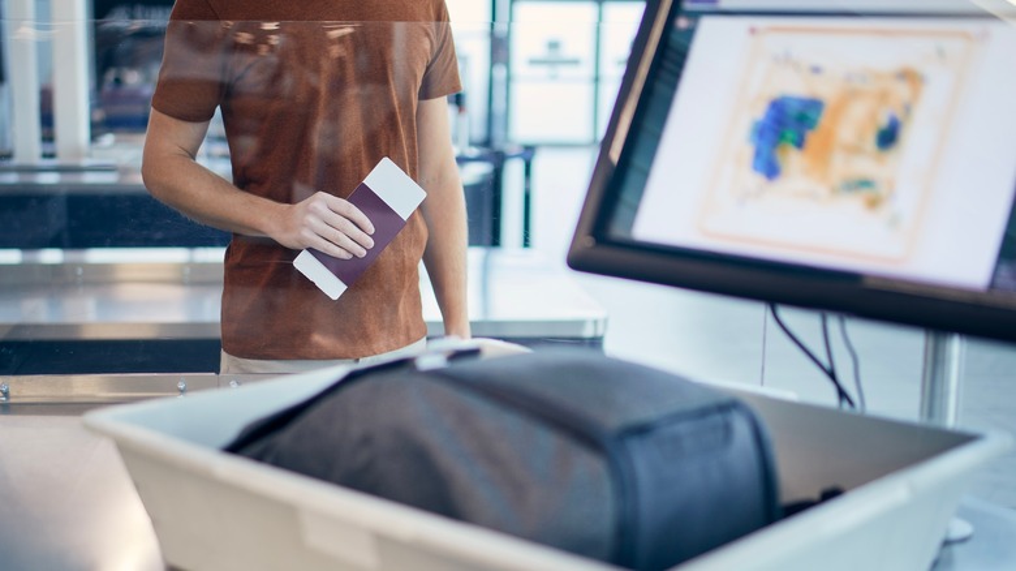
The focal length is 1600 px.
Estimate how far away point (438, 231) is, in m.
2.448
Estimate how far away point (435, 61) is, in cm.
243.1
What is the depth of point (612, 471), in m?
1.280
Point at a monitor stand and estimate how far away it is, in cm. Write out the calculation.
Position in the image: (945, 398)
Edge pixels: (939, 333), (955, 541)
Size in pixels = √((955 - 939)² + (541 - 333)²) = 209 px
True size ≈ 22.0 cm
Distance = focal length · true size / size in pixels = 1600 · 22.0 / 209 = 168.4 cm
